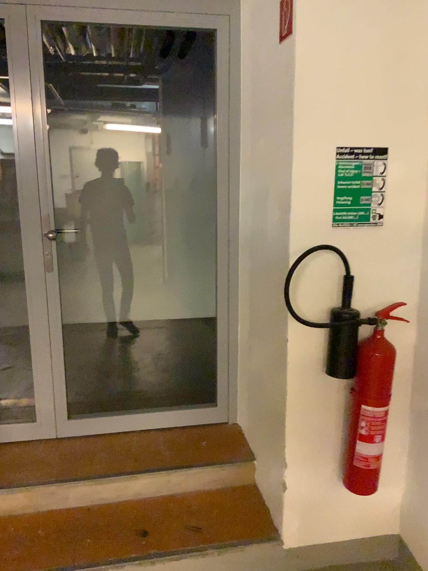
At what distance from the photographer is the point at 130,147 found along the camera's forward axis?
4.51 metres

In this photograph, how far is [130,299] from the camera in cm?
478

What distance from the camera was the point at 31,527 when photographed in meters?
2.09

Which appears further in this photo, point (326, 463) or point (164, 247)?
point (164, 247)

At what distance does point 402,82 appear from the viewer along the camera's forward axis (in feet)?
5.88

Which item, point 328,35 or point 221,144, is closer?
point 328,35

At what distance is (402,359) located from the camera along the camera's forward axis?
78.9 inches

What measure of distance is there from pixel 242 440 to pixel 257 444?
9.9 inches

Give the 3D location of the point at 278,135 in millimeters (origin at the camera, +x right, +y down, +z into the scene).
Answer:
(247, -574, 1943)

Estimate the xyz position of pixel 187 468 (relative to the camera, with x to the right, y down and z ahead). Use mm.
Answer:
(-121, 859, 2388)

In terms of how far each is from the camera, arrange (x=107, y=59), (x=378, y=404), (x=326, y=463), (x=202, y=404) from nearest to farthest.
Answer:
1. (x=378, y=404)
2. (x=326, y=463)
3. (x=202, y=404)
4. (x=107, y=59)

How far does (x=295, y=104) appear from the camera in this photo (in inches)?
68.3

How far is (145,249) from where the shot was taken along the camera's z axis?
15.4ft

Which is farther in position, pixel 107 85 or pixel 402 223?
pixel 107 85

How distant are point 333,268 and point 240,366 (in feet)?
2.99

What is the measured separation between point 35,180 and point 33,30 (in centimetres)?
64

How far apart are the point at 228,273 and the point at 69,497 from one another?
127 cm

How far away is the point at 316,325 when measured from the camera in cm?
189

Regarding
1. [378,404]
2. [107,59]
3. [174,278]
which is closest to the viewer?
[378,404]

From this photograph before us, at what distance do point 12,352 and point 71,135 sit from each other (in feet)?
6.56

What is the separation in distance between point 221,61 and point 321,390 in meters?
1.62

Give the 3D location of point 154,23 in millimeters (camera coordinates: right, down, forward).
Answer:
(-267, -1181, 2298)

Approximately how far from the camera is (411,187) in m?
1.88
